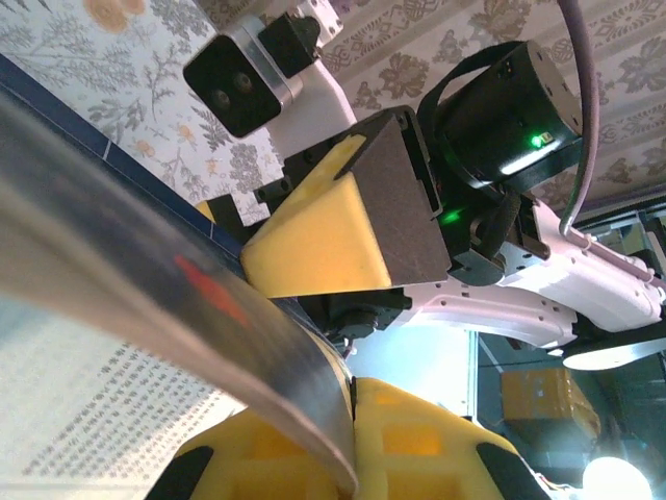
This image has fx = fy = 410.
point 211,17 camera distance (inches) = 22.0
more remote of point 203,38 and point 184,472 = point 203,38
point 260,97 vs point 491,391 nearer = point 260,97
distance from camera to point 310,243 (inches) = 4.5
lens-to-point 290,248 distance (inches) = 4.5
